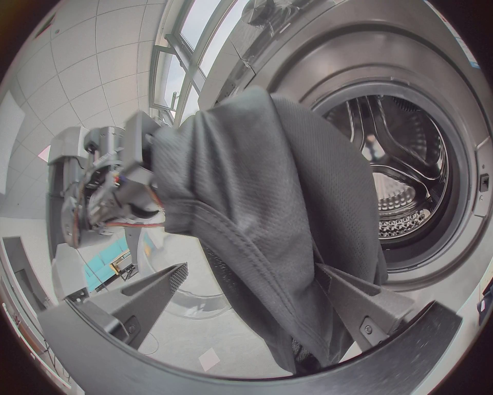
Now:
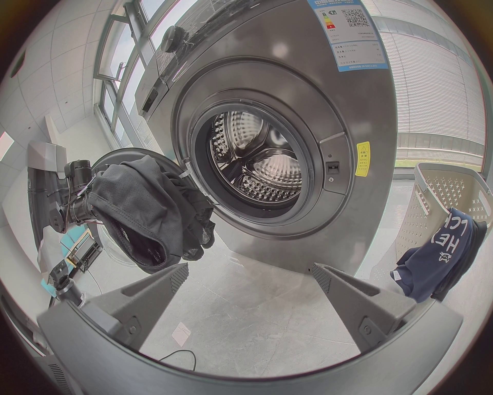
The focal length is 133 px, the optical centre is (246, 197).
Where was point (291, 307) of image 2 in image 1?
out of view
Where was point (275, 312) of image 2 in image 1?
out of view
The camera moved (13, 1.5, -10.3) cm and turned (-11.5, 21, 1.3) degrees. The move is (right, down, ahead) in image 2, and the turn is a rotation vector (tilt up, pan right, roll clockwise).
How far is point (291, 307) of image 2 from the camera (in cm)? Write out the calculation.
In image 1: out of view, so can't triangulate
Estimated depth: about 38.5 cm
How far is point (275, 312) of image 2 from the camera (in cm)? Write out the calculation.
In image 1: out of view, so can't triangulate
Estimated depth: about 39.1 cm
